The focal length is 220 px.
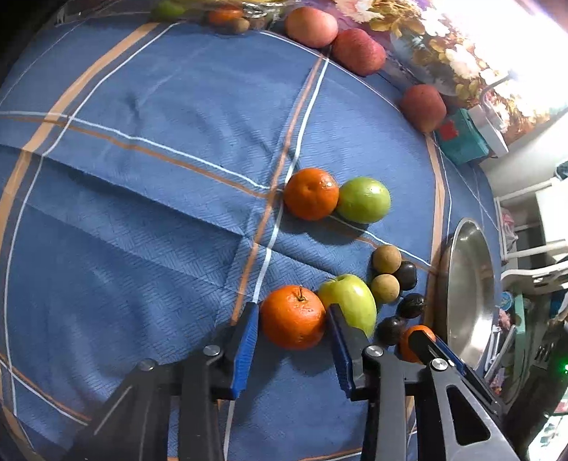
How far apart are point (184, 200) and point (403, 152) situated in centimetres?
24.6

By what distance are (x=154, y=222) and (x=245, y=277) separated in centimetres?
6.7

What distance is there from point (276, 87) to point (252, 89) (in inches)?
1.02

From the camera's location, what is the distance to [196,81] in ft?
0.500

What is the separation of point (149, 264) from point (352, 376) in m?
0.120

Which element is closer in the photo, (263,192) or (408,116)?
(263,192)

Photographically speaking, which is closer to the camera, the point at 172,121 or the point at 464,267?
the point at 172,121

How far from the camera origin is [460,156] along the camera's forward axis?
29.9cm

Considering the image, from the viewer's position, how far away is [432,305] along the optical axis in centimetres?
20.6

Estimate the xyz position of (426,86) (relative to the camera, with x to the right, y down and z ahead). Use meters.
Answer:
(0.209, -0.224, 0.231)

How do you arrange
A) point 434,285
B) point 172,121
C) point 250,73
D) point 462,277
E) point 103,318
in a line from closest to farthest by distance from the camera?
point 103,318
point 172,121
point 250,73
point 434,285
point 462,277

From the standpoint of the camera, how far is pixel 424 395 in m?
0.051

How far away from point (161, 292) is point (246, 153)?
0.364ft

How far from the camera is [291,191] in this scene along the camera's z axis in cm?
14.5

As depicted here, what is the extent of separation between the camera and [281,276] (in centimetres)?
14.5

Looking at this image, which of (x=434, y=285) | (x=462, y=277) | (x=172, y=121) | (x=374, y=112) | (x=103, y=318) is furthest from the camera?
(x=462, y=277)

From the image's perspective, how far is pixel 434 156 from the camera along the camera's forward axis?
276 mm

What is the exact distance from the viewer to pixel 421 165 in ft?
0.809

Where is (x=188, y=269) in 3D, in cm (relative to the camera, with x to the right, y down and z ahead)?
(-5.7, 2.3, 12.3)

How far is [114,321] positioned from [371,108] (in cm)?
32.6

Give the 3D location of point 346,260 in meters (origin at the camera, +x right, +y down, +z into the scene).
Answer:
(0.049, 0.023, 0.168)

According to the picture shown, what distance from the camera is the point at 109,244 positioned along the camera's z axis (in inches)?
4.15

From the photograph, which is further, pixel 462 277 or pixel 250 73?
pixel 462 277
